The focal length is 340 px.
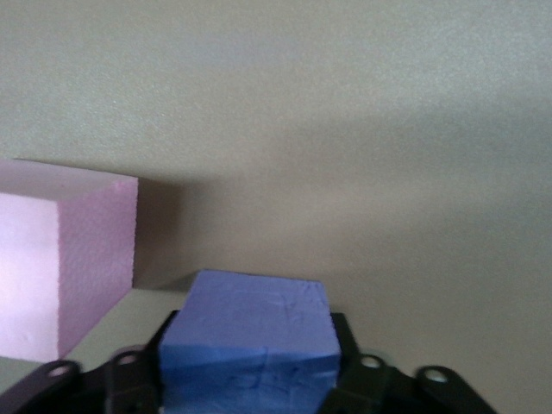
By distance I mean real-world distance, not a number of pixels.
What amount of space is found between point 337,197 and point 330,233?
18 millimetres

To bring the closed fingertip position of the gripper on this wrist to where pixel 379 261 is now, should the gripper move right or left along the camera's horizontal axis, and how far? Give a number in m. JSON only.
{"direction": "right", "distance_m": 0.061}

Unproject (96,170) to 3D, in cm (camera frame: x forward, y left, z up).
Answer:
(16.0, 8.8, 2.0)

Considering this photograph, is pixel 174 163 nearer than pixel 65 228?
No

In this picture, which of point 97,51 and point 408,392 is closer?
point 408,392

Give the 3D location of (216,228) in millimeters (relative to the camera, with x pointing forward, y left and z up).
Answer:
(165, 31, -9)

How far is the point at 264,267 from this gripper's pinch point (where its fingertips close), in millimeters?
34

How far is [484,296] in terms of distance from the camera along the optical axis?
0.170m

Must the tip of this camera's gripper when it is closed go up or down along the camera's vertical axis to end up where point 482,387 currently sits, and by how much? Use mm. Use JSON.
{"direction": "down", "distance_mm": 35}

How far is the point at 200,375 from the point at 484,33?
17.8 centimetres

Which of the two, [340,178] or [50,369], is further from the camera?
[340,178]

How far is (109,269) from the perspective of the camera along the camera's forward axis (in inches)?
5.69

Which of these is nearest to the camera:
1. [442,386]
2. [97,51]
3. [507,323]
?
[442,386]

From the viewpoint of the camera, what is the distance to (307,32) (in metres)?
0.144

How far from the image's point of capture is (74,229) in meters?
0.113

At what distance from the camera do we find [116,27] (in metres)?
0.145

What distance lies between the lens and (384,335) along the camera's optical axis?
176 mm

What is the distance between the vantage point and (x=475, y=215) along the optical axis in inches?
6.31

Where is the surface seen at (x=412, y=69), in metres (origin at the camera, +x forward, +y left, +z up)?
(0.146, -0.059, 0.062)

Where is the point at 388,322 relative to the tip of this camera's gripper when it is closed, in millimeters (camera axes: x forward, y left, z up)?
(10, -68, 4)

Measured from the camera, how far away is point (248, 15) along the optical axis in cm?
14.3

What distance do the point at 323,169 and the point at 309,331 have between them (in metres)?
0.073

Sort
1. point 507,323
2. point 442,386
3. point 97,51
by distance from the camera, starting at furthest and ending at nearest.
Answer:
point 507,323 > point 97,51 > point 442,386

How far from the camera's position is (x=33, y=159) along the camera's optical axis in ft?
0.524

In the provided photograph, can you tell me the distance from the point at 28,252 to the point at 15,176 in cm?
3.9

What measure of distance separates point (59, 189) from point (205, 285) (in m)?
0.069

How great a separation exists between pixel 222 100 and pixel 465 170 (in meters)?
0.117
